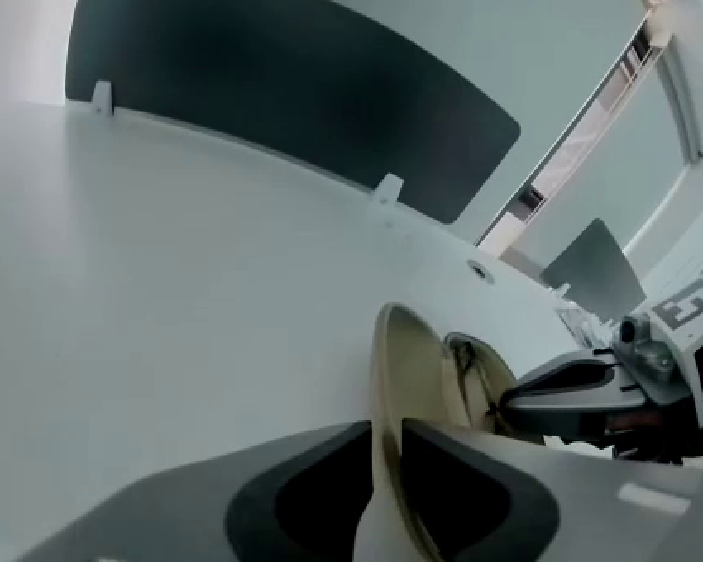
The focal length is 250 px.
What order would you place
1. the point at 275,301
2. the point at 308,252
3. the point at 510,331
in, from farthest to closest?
the point at 510,331
the point at 308,252
the point at 275,301

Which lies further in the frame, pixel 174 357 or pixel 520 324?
pixel 520 324

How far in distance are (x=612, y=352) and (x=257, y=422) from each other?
26.7cm

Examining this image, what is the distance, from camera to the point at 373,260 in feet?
0.95

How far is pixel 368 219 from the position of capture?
37.1cm

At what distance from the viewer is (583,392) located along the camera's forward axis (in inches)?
4.51

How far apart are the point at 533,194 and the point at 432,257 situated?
678 millimetres

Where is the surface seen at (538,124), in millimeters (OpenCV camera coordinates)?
(472, -429, 494)

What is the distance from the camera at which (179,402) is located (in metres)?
0.11

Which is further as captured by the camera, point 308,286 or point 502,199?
point 502,199

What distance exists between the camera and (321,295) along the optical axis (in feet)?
0.70

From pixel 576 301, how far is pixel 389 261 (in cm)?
80.4

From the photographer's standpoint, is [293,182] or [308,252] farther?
[293,182]

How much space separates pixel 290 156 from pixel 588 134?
0.92 metres

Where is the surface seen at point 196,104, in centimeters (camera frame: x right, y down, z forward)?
(-24.5, -27.3, 32.1)

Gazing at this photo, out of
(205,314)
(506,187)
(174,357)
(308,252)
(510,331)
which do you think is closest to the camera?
(174,357)

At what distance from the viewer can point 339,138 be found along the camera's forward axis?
373 millimetres

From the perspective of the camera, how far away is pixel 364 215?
0.37 metres

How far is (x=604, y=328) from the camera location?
28.08 inches

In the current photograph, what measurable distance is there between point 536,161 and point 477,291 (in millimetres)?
530

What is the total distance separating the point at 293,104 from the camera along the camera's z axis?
0.34 metres

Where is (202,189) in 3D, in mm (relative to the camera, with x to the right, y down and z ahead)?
(-165, -102, 256)

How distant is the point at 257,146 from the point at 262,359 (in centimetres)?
36.5
